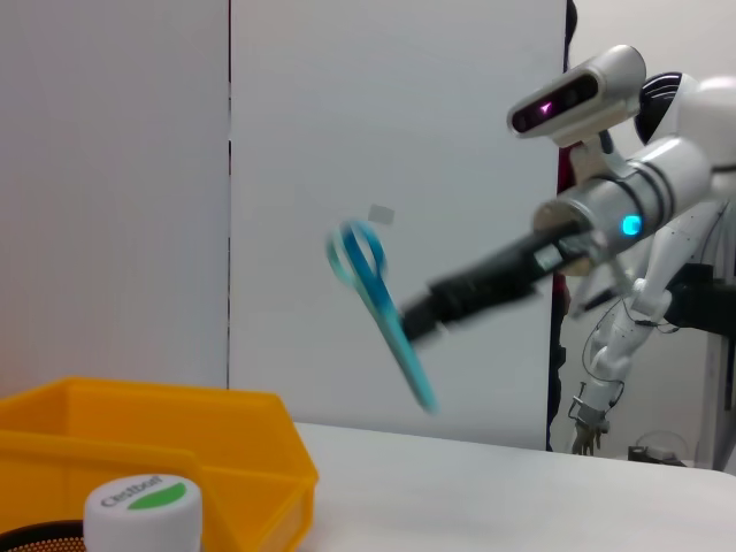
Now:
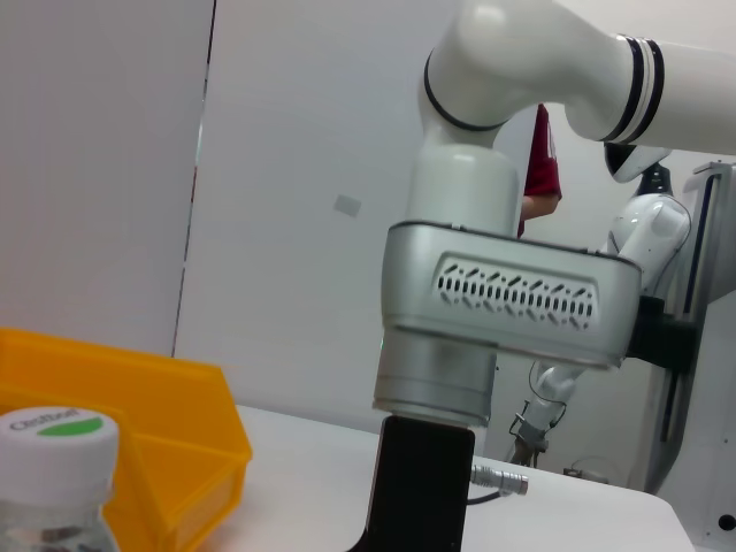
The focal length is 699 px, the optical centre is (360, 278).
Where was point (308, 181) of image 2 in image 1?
[340, 195]
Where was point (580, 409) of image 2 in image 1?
[638, 385]
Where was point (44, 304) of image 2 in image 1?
[102, 348]
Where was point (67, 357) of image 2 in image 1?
[131, 399]
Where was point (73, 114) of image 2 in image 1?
[108, 162]
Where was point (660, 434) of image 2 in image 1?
[724, 402]
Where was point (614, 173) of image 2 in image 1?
[646, 142]
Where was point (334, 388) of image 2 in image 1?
[388, 396]
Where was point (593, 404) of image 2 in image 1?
[651, 378]
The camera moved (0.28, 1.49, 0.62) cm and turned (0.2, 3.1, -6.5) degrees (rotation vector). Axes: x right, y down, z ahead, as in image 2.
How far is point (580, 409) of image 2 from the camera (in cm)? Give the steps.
Match in image 1: (638, 385)
Lens distortion: small
Without the rotation = (638, 385) rotated by (-0.2, -3.1, 6.5) degrees = (582, 414)
Disparity in y = 414 - 409 = 5 px, too small to triangulate
Estimated depth ≈ 227.8 cm
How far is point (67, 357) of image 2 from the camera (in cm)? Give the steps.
Match in image 1: (131, 399)
Lens distortion: small
Without the rotation = (131, 399) rotated by (-0.2, -3.1, 6.5) degrees = (76, 375)
Disparity in y = 375 - 357 = 18 px
Pixels from centre = 375 - 278 = 97 px
Depth = (focal length × move down - pixels from centre × move ahead) / disparity = (699 × 1.49 - 97 × 0.62) / 18 = (1041.51 - 60.14) / 18 = 981.37 / 18 = 54.5 cm
